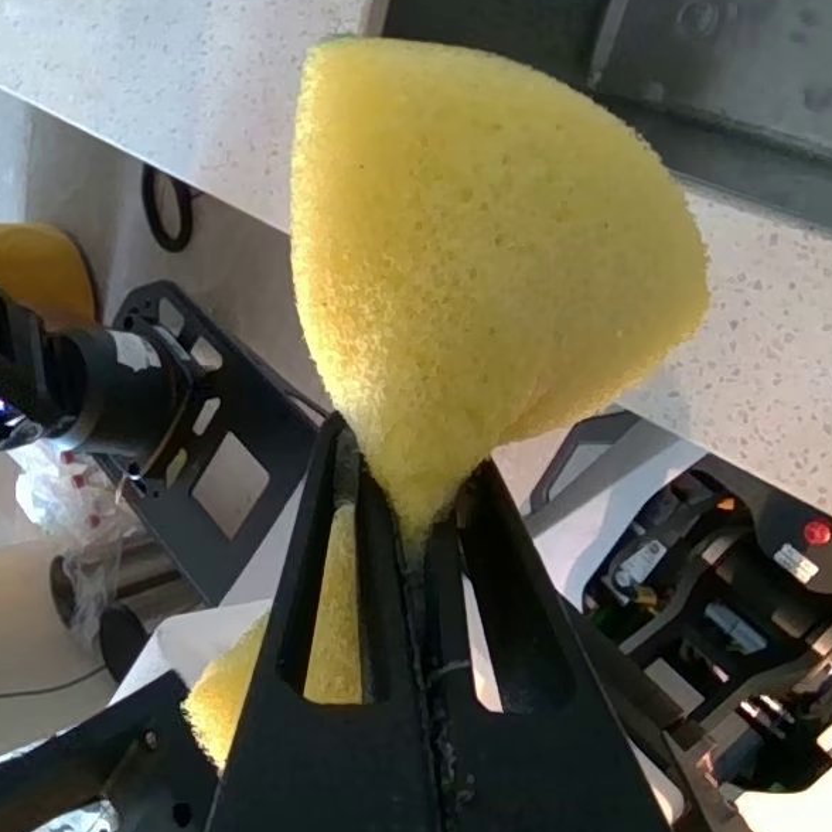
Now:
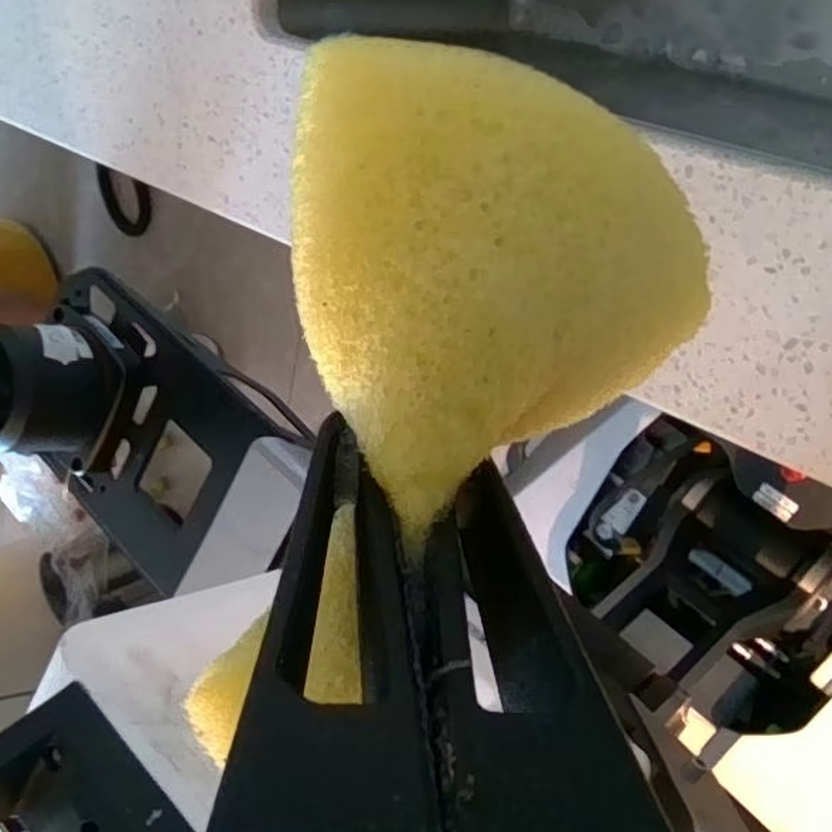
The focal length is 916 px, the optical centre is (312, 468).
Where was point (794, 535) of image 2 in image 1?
[811, 597]
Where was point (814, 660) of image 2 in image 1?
[821, 722]
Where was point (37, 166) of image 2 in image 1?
[84, 175]
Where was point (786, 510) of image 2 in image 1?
[805, 571]
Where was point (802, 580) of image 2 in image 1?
[817, 643]
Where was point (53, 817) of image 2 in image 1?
[143, 797]
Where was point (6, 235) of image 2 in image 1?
[47, 241]
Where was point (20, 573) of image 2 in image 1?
[29, 574]
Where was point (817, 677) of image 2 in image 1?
[823, 739]
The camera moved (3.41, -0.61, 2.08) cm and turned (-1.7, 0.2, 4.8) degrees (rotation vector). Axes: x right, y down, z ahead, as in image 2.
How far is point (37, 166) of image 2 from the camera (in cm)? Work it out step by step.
Same point in image 1: (84, 175)
Lens distortion: small
With the camera's turn undone = (84, 175) rotated by (1.7, -0.2, -4.8) degrees = (53, 165)
Disparity in x = 53 − 37 = 16 px
Pixels from centre = 53 − 312 = -259 px
Depth = (focal length × move right − pixels from centre × move ahead) ÷ disparity = (916 × 3.41 − (-259) × 2.08) ÷ 16 = (3123.56 − (-538.72)) ÷ 16 = 3662.28 ÷ 16 = 228.9 cm
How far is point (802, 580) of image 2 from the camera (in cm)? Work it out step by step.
Same point in image 1: (817, 643)
Lens distortion: small
With the camera's turn undone = (817, 643) rotated by (1.7, -0.2, -4.8) degrees = (822, 572)
Disparity in x = 822 − 802 = 20 px
Pixels from centre = 822 − 312 = 510 px
Depth = (focal length × move right − pixels from centre × move ahead) ÷ disparity = (916 × 3.41 − 510 × 2.08) ÷ 20 = (3123.56 − 1060.8) ÷ 20 = 2062.76 ÷ 20 = 103.1 cm
